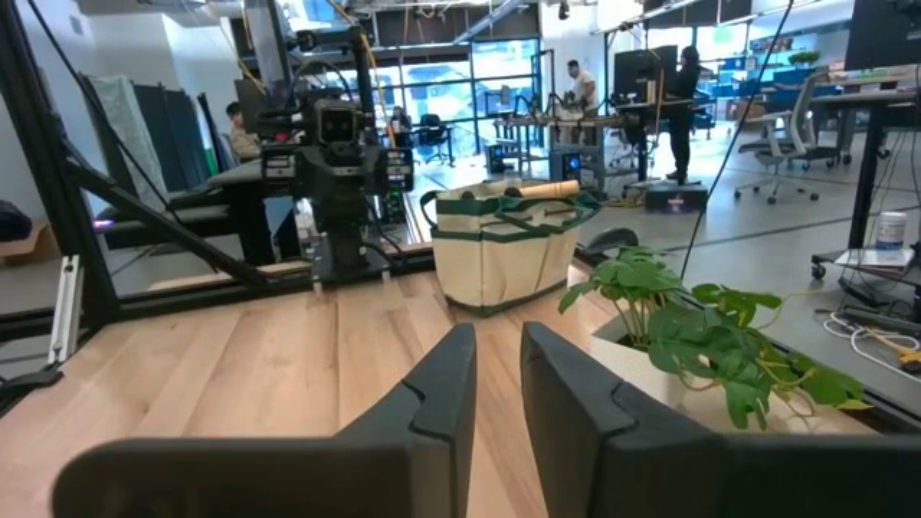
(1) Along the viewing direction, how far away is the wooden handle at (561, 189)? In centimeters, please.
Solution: That's 58.1 centimeters.
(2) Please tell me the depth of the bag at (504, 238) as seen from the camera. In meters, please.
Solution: Around 0.540 meters.
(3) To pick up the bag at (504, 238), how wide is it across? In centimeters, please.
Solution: The bag at (504, 238): about 18.9 centimeters.
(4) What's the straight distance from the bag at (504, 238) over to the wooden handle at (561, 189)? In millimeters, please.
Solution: It's about 107 millimeters.
